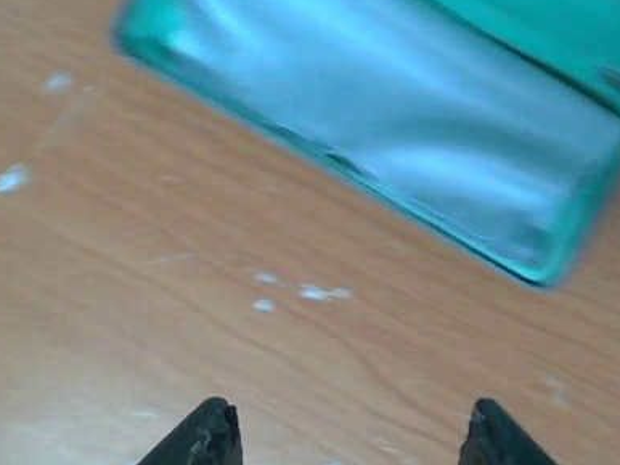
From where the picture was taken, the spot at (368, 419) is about 0.208 metres away.
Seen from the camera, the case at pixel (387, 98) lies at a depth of 0.204 metres.
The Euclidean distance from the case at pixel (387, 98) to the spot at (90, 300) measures 0.122 metres.
